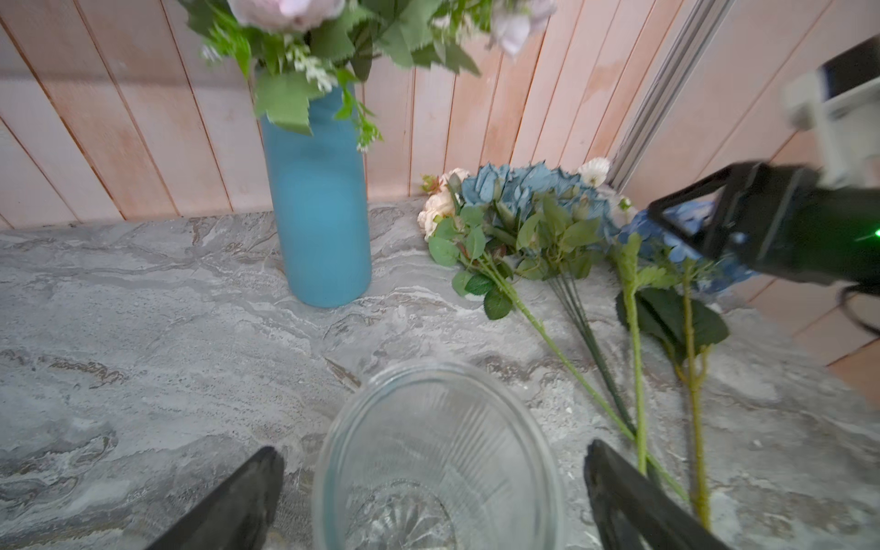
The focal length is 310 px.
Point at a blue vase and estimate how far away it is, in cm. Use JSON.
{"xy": [316, 167], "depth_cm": 25.2}
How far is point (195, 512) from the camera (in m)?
0.068
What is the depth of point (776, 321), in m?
0.494
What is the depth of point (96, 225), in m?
0.425
